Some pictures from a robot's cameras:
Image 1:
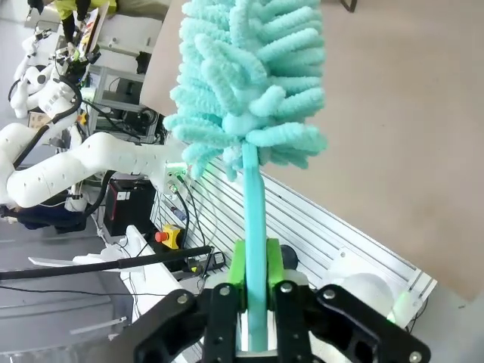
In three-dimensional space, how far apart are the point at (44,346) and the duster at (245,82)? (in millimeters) Approx. 2935 mm.
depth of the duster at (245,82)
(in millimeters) Approx. 113 mm.
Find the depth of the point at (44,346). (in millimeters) Approx. 1759 mm.
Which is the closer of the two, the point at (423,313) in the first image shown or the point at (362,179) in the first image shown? The point at (362,179) in the first image shown.
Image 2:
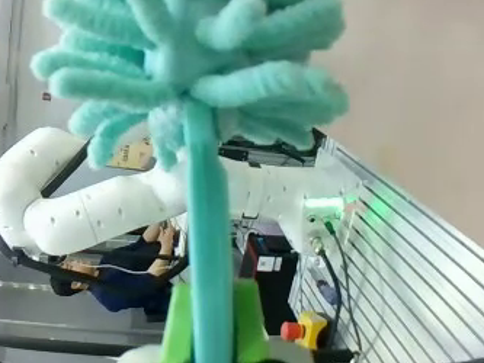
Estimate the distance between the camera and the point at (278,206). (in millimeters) Approx. 1020 mm.
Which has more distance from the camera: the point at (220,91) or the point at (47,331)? The point at (47,331).
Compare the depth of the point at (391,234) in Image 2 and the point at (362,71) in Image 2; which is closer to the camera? The point at (362,71) in Image 2.
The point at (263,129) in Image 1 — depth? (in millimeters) Approx. 121 mm.
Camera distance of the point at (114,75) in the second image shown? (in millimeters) Approx. 116 mm.
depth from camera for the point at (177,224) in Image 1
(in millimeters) Approx. 1016 mm.
